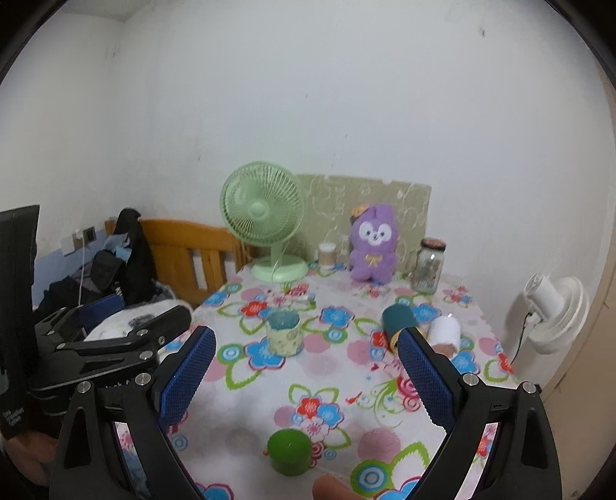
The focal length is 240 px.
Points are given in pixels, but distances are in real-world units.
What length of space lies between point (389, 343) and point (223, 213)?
49.2cm

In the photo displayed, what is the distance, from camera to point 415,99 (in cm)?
51.4

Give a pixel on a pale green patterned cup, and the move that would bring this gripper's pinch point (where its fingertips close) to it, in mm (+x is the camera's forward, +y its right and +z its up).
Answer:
[285, 332], offset (239, -34, -75)

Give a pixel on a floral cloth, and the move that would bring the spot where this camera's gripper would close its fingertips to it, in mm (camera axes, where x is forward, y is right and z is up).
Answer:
[346,369], offset (233, 66, -139)

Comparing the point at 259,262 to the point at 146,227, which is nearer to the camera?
the point at 259,262

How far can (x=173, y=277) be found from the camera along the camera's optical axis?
3.090 ft

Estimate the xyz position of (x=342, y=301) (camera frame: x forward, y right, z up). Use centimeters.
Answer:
(56.1, 8.9, -9.1)

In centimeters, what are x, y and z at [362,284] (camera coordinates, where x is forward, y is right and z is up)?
(64.6, 15.6, -5.7)

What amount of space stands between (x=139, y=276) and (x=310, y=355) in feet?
2.686

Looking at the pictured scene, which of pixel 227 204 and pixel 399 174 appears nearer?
pixel 227 204

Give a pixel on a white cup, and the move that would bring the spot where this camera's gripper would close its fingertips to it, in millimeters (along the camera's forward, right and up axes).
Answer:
(444,332), offset (215, 236, -83)

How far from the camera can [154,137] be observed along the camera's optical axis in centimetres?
74.3

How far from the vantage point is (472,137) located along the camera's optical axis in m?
0.505

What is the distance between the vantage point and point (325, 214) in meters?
0.721

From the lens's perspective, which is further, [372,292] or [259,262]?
[259,262]

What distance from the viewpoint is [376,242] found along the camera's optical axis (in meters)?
0.620

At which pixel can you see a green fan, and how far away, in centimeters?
[264,223], 55.2 centimeters

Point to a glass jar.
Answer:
[429,265]

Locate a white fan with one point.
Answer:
[554, 312]

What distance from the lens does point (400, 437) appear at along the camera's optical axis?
234 millimetres

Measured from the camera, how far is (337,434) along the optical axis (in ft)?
0.824

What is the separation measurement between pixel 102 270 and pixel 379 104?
118.5cm

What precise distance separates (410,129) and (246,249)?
25.49 inches
